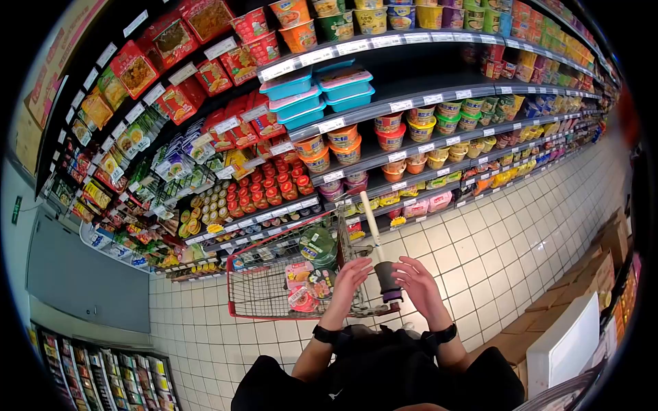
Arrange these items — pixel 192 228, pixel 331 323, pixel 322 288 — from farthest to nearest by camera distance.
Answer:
pixel 192 228
pixel 322 288
pixel 331 323

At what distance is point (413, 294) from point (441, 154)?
0.928m

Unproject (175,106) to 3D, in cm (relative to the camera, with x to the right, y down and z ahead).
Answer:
(-58.8, -38.4, 61.2)

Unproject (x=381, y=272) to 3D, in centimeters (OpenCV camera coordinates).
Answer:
(19.4, 23.2, 68.7)

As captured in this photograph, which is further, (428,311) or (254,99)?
(254,99)

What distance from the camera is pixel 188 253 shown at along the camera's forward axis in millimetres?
1574

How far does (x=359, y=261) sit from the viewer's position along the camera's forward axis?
55.3cm

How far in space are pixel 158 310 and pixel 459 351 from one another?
2958 mm

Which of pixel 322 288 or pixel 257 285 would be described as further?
pixel 257 285

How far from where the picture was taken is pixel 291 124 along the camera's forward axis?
734mm

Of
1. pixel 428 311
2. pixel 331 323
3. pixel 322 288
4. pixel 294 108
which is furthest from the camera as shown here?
pixel 322 288

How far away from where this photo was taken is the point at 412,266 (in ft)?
1.534

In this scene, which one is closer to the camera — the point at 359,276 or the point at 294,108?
the point at 359,276

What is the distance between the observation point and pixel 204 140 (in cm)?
70.4

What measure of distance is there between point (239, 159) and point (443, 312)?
1.060 m

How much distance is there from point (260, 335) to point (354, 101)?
1.862 metres

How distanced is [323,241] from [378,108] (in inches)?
23.28

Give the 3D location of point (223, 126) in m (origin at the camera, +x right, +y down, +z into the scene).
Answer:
(-0.380, -0.290, 0.688)

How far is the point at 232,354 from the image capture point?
1.473 metres

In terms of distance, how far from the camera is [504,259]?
4.597 ft

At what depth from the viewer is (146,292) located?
193.4 cm

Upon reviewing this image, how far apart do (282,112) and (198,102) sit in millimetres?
394

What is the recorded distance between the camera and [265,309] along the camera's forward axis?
120.0cm
